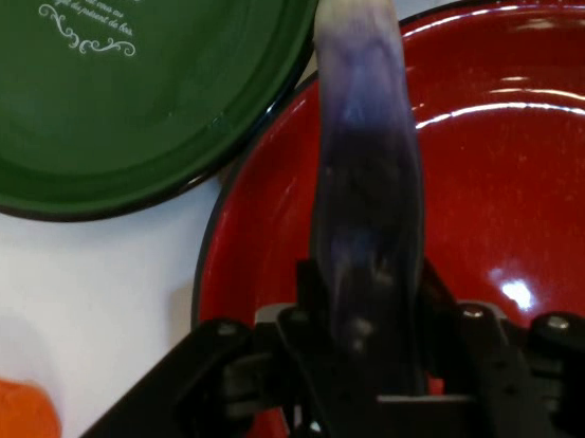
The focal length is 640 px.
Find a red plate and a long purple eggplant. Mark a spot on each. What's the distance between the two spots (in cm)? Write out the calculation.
Red plate: pixel (496, 62), depth ≈ 24.6 cm
Long purple eggplant: pixel (367, 231), depth ≈ 15.8 cm
Difference in the image plane ≈ 8.7 cm
Depth difference = 24.6 - 15.8 = 8.8 cm
Total distance = sqrt(difference in the image plane^2 + depth difference^2) = sqrt(8.7^2 + 8.8^2) = 12.4 cm
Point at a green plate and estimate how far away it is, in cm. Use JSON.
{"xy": [92, 68], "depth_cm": 30.1}
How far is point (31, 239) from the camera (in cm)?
30.3
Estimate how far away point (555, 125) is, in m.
0.250
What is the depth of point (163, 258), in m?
0.289
